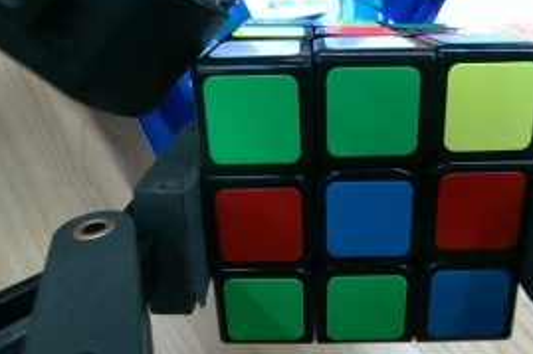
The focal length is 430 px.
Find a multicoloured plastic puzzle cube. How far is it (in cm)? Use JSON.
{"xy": [369, 121], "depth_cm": 7.2}
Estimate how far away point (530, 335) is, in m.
0.16
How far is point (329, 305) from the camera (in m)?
0.08
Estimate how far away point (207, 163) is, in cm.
7.3
